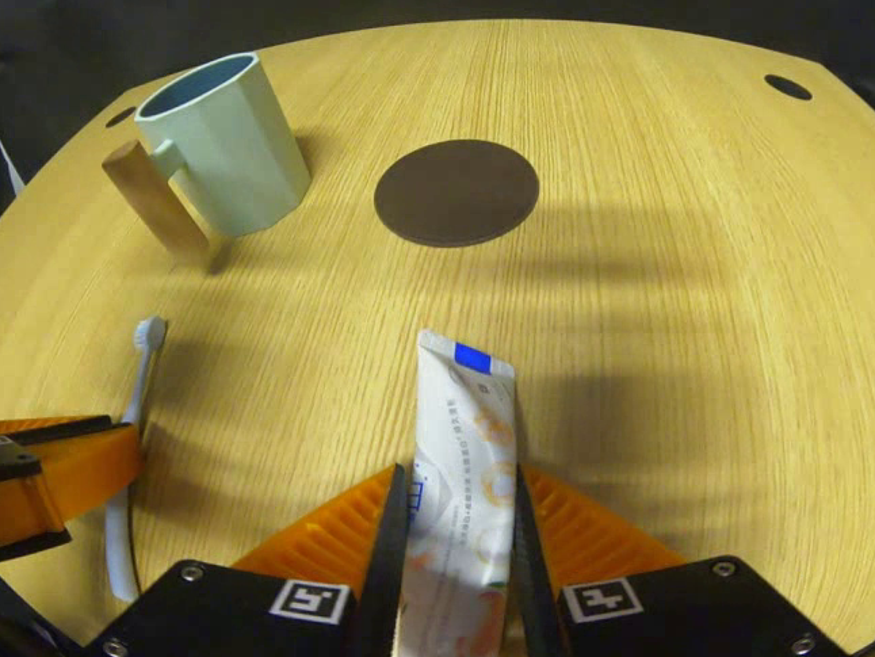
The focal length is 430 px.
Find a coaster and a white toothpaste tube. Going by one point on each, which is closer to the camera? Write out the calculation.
Coaster: pixel (455, 193), depth ≈ 22.9 cm
White toothpaste tube: pixel (463, 454), depth ≈ 12.6 cm
Comparison: 12.6 < 22.9
Closer: white toothpaste tube
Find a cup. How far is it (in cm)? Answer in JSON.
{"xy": [218, 141], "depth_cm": 17.9}
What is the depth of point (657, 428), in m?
0.144
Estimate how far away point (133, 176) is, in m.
0.142
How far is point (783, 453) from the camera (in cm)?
12.6
